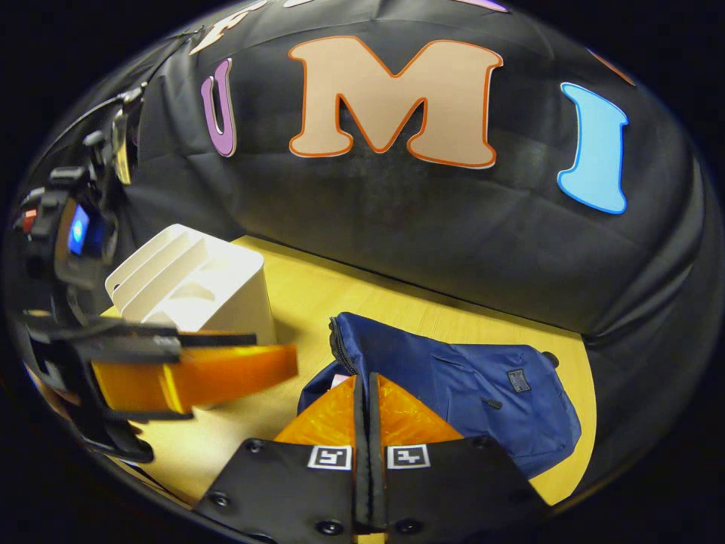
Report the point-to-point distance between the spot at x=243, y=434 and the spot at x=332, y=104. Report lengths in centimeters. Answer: Straight line: 61.9 centimeters.
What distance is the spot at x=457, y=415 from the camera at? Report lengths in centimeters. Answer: Estimated at 25.9 centimeters.
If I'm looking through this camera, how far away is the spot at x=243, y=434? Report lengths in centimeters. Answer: I'd estimate 25.5 centimeters.
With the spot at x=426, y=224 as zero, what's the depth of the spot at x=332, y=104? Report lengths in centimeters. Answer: I'd say -11.3 centimeters.
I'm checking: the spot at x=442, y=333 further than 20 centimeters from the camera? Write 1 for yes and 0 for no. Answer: 1
